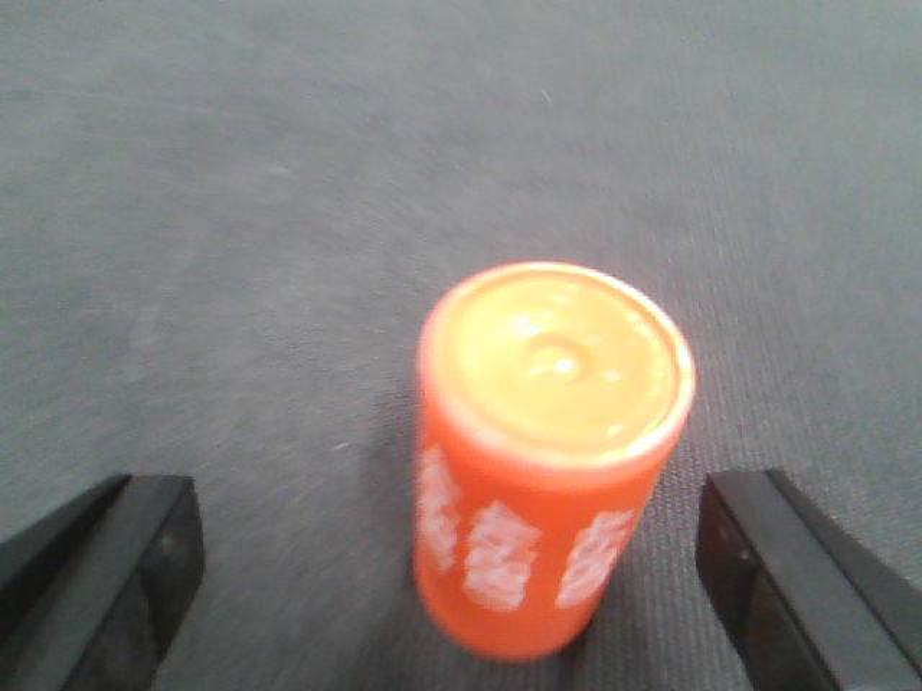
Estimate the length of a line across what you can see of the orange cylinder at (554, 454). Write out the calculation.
True size: about 8.0 cm
Edges: (550, 650), (559, 263)
Apparent size = sqrt((559 - 550)^2 + (650 - 263)^2) = 387 px
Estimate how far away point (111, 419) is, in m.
0.187
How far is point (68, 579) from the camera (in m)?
0.086
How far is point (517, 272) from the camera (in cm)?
13.5
